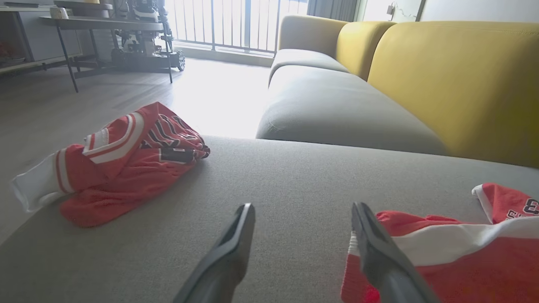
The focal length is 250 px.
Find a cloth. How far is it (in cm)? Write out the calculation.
Location: (119, 169)
Endpoints: (92, 134), (132, 208)
Size in the image = √((132 - 92)² + (208 - 134)²) = 84 px
Physical size ≈ 9.7 cm
Depth = focal length · physical size / size in the image = 250 · 9.7 / 84 = 28.9 cm
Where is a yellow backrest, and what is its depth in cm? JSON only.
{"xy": [501, 83], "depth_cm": 59.0}
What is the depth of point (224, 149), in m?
0.415
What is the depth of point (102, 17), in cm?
205.6
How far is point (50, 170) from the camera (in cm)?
26.9
